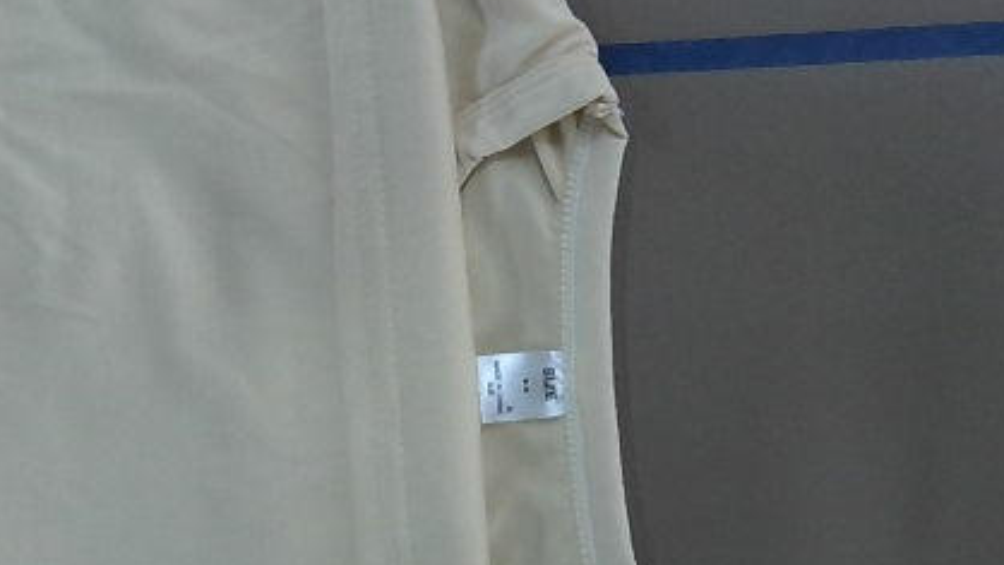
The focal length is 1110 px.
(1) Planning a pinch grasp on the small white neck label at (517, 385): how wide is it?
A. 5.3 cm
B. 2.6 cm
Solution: B. 2.6 cm
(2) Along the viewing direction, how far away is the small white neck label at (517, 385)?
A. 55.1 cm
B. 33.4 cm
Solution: B. 33.4 cm
